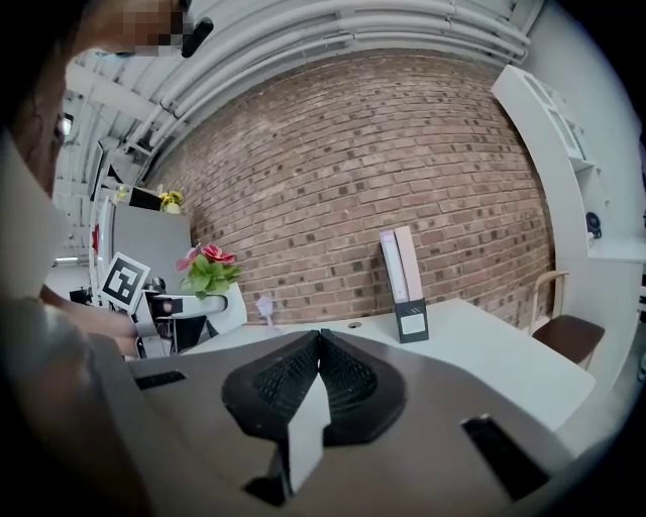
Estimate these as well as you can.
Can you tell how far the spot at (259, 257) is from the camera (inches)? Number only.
30.5
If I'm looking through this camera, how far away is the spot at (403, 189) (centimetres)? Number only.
61.2
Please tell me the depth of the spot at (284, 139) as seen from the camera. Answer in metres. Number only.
0.734
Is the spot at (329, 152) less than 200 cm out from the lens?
yes
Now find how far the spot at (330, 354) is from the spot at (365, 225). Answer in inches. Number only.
24.6
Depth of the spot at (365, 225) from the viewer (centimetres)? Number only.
65.4
